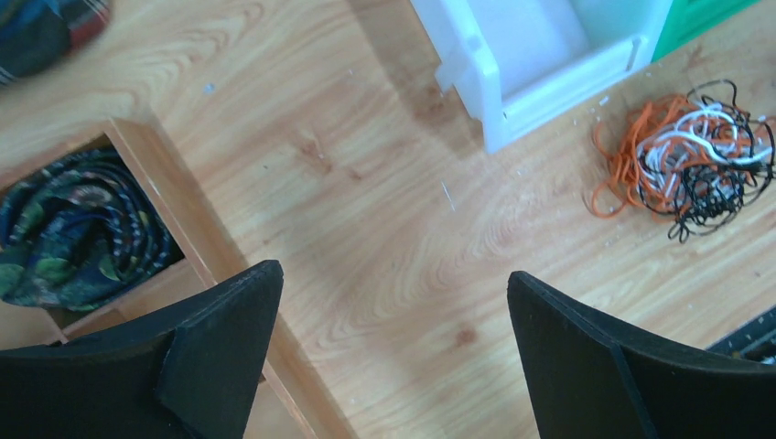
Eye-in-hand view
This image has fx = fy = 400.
Sliding the plaid cloth located at (87, 242) straight sideways out of the frame, which way is the longer trip, left or right?

Right.

If a crop mistakenly cut the part of the wooden organiser located at (211, 262) out of the photo, which half was kept, left or right?

Right.

Which side of the frame, left or right, is free of the plaid cloth located at (87, 242)?

Right.

